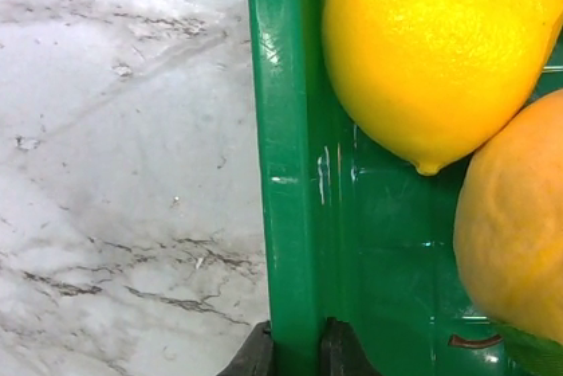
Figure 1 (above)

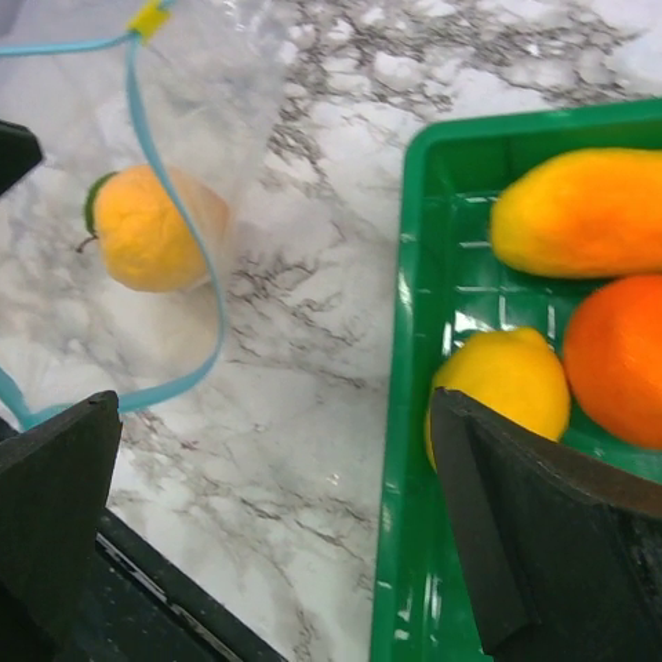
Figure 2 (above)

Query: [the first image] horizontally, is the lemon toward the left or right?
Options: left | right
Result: right
